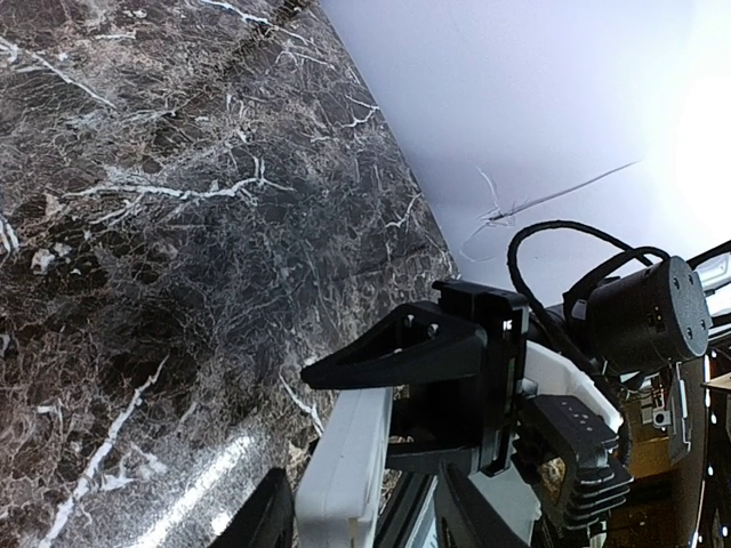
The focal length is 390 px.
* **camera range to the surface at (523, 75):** 60 cm.
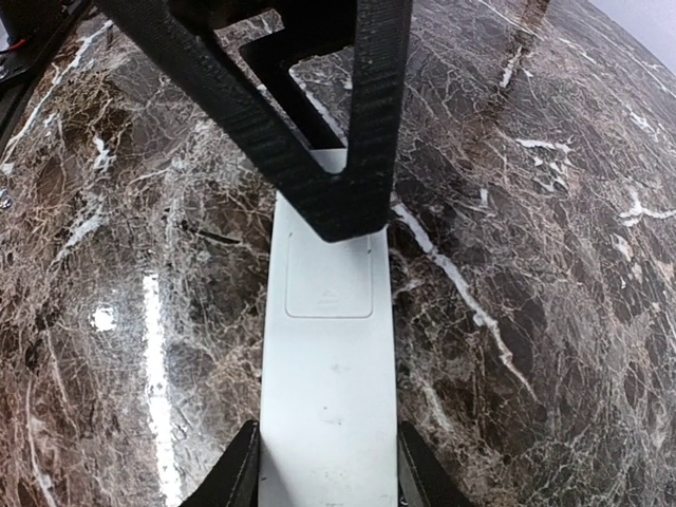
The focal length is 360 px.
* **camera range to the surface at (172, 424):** 10 cm.
